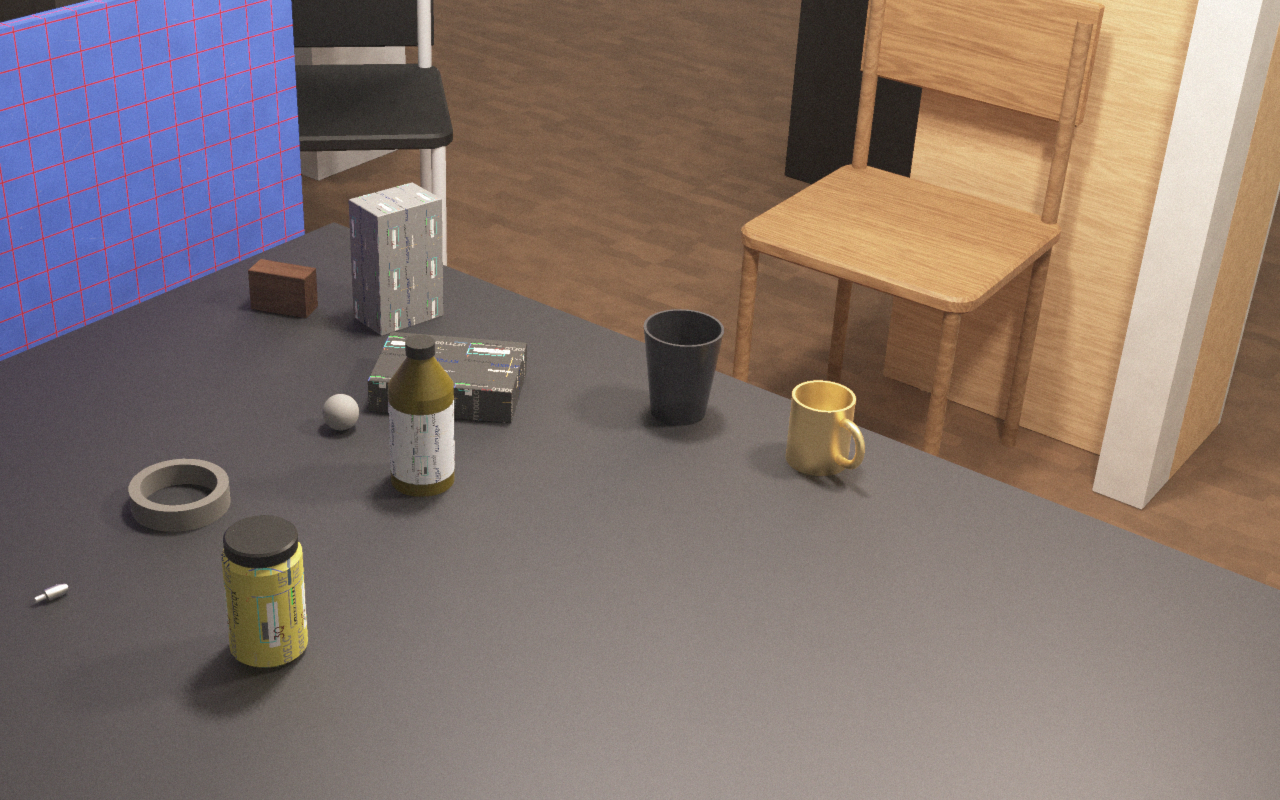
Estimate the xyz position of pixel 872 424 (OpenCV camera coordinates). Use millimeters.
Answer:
(447, 47, 3220)

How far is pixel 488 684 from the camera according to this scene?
1.482 meters

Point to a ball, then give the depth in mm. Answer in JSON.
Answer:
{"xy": [340, 412], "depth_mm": 1818}

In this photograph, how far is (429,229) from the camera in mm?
2019

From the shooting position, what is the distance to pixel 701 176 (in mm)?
4263

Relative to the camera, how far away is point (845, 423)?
5.810ft

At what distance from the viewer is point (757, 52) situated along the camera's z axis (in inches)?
202.82

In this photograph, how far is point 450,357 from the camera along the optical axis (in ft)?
6.281

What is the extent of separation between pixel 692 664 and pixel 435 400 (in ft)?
1.266

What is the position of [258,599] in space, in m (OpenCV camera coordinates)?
(-0.329, 0.172, 1.441)

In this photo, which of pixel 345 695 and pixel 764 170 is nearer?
pixel 345 695

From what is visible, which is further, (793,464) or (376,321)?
(376,321)

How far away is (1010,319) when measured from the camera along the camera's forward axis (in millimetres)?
3158

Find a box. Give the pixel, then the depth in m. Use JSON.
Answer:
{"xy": [396, 257], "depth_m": 2.002}

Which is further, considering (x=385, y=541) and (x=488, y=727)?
(x=385, y=541)

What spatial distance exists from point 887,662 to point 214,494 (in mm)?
685

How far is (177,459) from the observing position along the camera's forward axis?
5.680 feet

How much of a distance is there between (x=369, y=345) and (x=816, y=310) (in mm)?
1771

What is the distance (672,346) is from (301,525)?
1.449 ft
